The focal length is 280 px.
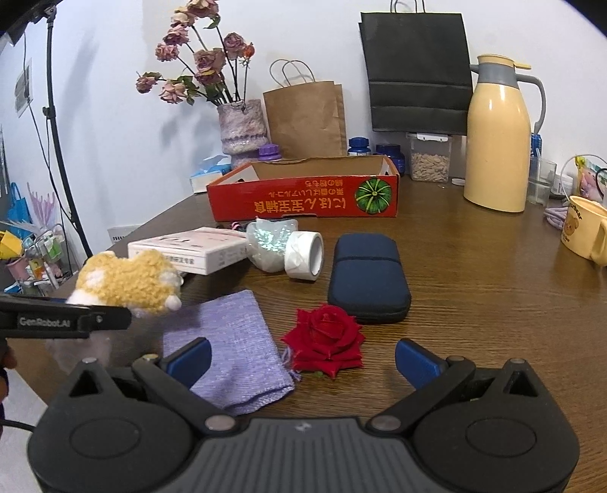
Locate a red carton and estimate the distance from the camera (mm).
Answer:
[303, 197], 452 mm

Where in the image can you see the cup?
[580, 229]

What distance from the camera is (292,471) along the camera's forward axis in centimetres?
4.2

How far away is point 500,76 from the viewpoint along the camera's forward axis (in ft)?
1.073

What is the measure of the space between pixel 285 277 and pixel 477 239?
282mm

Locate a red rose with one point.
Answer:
(323, 338)

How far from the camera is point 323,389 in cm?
18.7

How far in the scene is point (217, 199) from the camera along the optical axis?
48.0 centimetres

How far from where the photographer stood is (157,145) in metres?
0.895

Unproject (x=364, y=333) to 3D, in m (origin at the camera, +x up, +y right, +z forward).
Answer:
(-0.050, 0.051, 0.230)

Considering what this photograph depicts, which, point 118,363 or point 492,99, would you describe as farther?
point 492,99

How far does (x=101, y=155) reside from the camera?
974 millimetres

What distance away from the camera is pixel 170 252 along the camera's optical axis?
9.13 inches

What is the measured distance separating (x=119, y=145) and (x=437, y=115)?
3.893ft

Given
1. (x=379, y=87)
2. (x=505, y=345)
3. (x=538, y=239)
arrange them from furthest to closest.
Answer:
(x=379, y=87), (x=538, y=239), (x=505, y=345)

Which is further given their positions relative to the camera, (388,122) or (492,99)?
(388,122)

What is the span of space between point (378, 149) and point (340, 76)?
240 mm

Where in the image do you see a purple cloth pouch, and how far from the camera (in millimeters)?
(232, 341), 234 millimeters

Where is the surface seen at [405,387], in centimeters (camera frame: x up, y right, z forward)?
(-8.0, 7.1, 17.8)

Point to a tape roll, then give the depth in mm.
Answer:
[305,255], 276 mm

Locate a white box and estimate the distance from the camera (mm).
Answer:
(189,247), 239 mm

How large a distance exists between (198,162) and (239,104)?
334mm

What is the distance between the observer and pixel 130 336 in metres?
0.251
